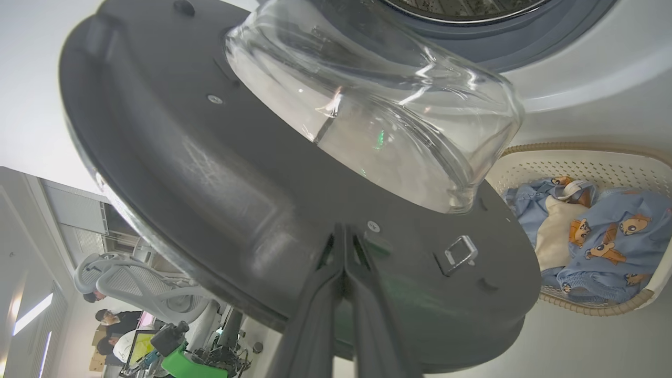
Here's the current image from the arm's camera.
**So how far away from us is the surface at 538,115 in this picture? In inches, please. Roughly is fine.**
Depth: 14 in.

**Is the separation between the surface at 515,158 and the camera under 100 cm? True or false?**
true

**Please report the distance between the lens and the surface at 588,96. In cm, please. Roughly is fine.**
The camera is 29 cm from the surface at 588,96.

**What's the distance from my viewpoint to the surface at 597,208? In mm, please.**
372 mm from the camera.

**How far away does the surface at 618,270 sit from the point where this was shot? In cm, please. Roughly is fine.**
Roughly 31 cm from the viewpoint.

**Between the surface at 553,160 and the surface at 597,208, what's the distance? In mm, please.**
It comes to 100 mm.

